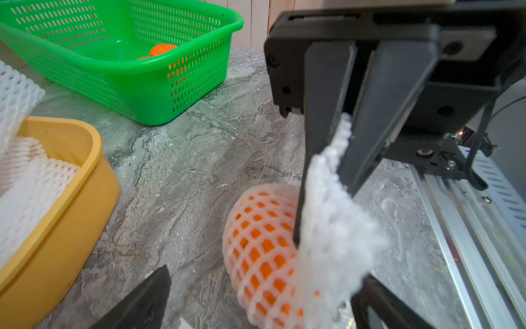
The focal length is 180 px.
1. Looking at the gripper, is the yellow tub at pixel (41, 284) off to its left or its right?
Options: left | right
left
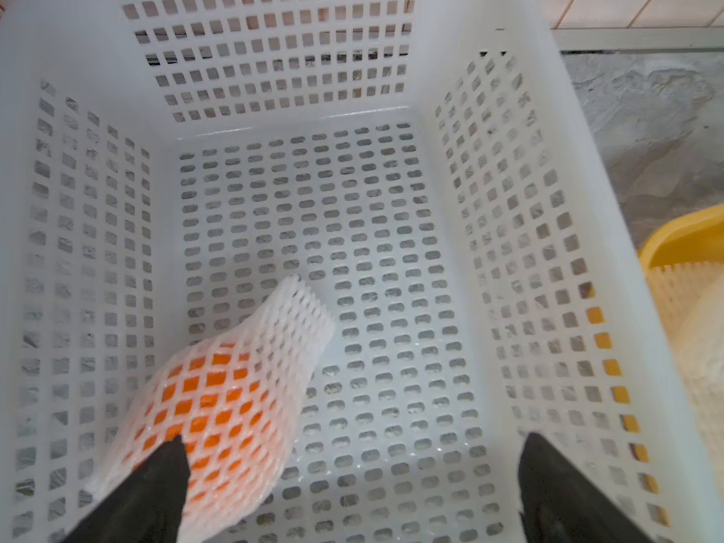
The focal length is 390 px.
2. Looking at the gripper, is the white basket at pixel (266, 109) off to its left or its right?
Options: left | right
left
